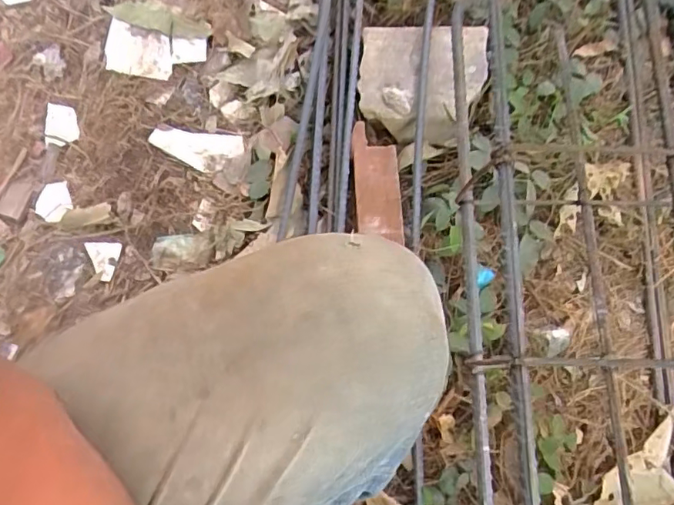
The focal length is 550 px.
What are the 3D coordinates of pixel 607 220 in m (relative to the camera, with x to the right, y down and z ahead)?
(0.334, -0.039, 0.682)

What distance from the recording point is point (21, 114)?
2.337ft

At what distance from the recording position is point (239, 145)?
0.721 metres

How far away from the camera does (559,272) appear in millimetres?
680

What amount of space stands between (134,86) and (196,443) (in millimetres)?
604

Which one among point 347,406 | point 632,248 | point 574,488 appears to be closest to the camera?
point 347,406

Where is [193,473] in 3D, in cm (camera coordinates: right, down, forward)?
(-6.5, 10.1, 25.2)

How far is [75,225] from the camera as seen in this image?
669 millimetres

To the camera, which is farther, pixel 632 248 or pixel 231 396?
pixel 632 248

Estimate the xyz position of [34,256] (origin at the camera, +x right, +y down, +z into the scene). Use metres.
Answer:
(-0.362, 0.005, 0.662)

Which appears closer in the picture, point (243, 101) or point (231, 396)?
point (231, 396)

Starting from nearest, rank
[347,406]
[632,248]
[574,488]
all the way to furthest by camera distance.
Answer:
[347,406]
[574,488]
[632,248]

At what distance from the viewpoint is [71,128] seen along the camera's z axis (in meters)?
0.699

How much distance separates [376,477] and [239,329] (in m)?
0.104

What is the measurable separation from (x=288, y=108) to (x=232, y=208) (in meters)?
0.153

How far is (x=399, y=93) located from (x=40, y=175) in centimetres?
46.2

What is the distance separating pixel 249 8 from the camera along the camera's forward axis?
0.815 meters

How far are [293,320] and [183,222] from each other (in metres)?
0.471

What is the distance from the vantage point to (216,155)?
708 millimetres

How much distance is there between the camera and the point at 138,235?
0.667 meters

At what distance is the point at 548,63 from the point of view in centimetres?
74.0

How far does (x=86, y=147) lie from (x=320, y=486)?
590 mm
